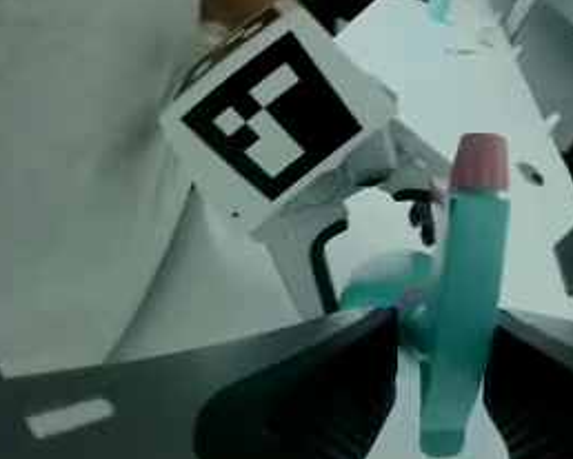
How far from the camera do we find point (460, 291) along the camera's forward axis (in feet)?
0.263

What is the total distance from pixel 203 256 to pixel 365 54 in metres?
0.563

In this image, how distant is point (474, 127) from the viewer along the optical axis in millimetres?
550

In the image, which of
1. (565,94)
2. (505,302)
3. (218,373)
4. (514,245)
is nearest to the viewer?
(218,373)

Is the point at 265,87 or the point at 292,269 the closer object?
the point at 265,87

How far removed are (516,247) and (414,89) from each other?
387 millimetres

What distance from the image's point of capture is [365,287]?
204mm

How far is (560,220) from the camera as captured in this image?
1.390ft

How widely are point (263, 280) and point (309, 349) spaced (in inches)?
9.96

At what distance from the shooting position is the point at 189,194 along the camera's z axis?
0.382 meters

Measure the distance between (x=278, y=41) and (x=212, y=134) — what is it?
0.041m

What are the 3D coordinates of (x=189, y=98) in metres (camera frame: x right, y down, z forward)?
(-0.035, -0.042, 0.117)

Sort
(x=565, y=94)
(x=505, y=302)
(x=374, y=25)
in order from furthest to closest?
(x=374, y=25) → (x=565, y=94) → (x=505, y=302)

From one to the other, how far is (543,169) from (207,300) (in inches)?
23.43

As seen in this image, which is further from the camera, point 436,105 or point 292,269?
point 436,105

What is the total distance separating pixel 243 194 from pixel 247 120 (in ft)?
0.100

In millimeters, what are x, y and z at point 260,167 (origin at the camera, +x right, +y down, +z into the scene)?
(-10, -23, 135)

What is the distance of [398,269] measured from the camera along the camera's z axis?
0.198m

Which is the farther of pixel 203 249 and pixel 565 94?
pixel 565 94

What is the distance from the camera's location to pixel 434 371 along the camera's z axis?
9.3cm

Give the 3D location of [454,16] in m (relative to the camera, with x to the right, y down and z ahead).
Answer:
(0.618, -0.857, 1.047)

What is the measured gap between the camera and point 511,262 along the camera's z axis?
1.223 ft

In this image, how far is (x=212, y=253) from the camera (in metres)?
0.347
